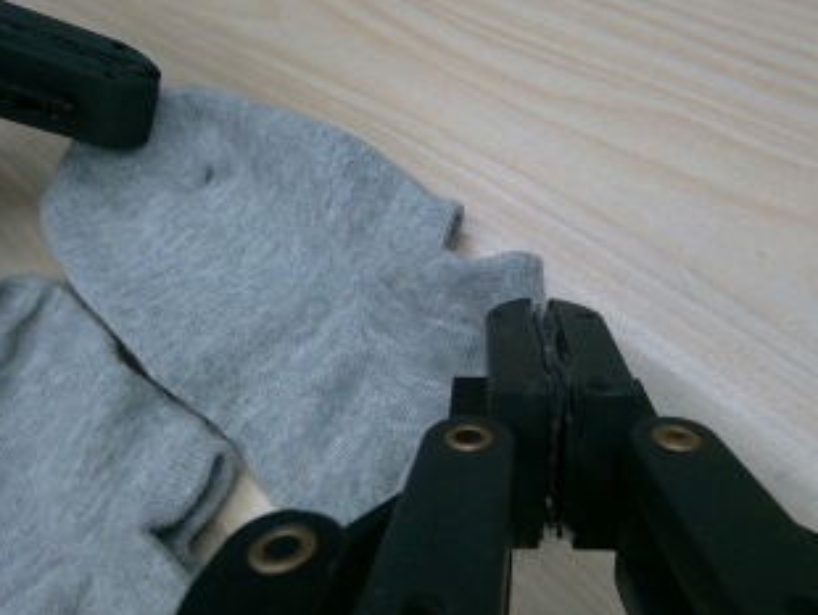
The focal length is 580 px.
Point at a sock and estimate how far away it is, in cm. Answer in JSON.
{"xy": [246, 238], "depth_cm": 15.9}
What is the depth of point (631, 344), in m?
0.13
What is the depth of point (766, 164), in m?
0.14
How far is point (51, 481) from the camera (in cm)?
13.1
